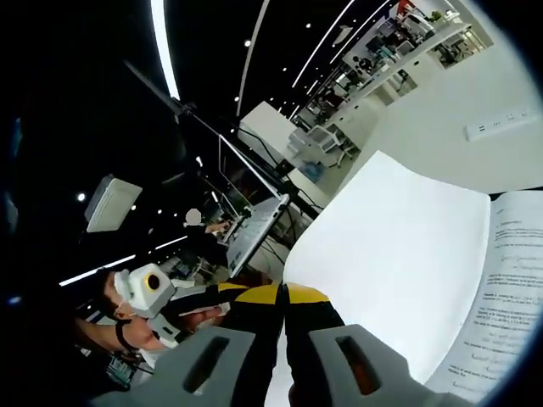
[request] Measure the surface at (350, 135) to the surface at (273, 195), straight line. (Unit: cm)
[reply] Straight line: 263.0 cm.
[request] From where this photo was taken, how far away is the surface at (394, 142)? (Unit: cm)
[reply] The camera is 43.1 cm from the surface at (394, 142).
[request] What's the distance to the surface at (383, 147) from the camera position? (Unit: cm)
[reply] Roughly 48.2 cm.
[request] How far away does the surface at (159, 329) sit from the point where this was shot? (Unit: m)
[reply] I'd estimate 0.154 m.
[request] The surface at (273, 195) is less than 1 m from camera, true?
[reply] Yep
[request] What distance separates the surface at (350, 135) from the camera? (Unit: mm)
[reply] Looks like 2543 mm.
